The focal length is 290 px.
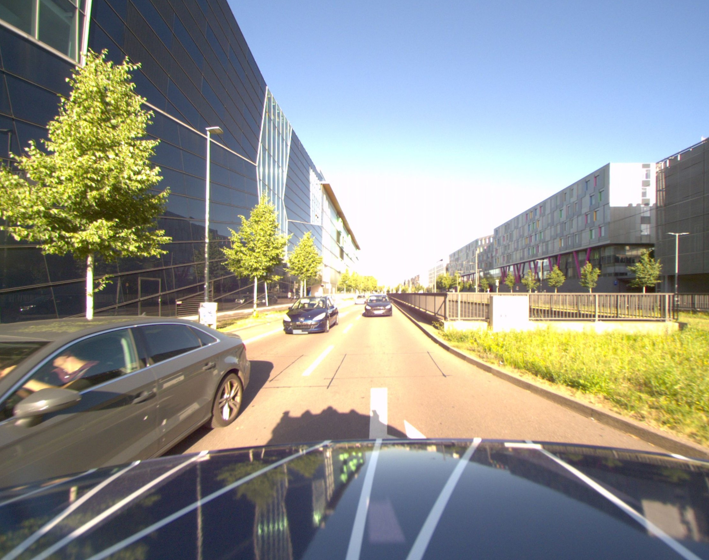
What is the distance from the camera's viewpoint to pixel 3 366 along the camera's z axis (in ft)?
6.78

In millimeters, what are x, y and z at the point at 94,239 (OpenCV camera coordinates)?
(-5767, -882, 7129)

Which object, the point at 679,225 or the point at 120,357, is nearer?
the point at 120,357

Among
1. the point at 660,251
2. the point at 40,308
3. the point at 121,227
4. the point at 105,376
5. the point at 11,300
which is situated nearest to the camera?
the point at 105,376

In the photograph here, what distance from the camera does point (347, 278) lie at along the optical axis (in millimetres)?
60651

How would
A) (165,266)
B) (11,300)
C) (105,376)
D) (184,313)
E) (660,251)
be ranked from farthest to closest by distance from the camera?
1. (660,251)
2. (184,313)
3. (165,266)
4. (11,300)
5. (105,376)

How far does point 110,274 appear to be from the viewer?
1371 cm

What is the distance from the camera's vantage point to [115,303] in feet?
45.6

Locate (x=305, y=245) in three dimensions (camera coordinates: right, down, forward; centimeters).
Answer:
(-438, -318, 2791)

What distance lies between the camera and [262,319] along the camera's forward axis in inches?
701

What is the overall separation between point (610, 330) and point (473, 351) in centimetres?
632

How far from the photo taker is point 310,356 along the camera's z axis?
7.94 meters

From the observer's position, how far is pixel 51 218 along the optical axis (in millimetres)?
6750

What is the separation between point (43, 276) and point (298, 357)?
1011 cm

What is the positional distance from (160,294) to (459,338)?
15.7 metres

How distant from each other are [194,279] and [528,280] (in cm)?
6853

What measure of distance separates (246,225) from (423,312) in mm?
11407

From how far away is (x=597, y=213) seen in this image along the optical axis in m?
58.8

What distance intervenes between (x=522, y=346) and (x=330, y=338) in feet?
20.9

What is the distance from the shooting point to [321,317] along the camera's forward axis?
1157 centimetres

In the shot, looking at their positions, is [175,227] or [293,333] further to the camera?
[175,227]

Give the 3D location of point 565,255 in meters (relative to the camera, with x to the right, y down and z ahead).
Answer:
(55.07, -6.44, 71.21)

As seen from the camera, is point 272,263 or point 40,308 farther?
point 272,263
